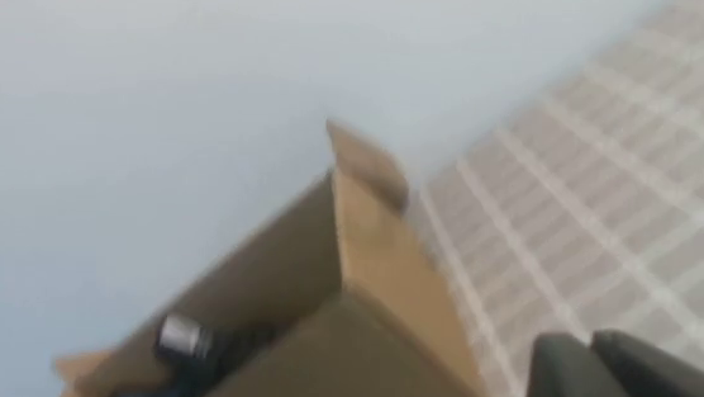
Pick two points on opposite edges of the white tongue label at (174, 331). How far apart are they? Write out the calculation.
Real size: about 2.9 cm
Opposite edges: (162, 328), (198, 339)
Size in pixels = sqrt((198 - 162)^2 + (339 - 328)^2) = 38 px
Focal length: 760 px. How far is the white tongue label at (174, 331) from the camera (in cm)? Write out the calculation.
Distance = focal length * real size / size in pixels = 760 * 2.9 / 38 = 58.0 cm
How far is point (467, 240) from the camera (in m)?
0.626
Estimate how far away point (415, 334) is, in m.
0.414
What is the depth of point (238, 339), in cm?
59.4
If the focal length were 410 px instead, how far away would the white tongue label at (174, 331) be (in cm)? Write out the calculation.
Distance = focal length * real size / size in pixels = 410 * 2.9 / 38 = 31.3 cm
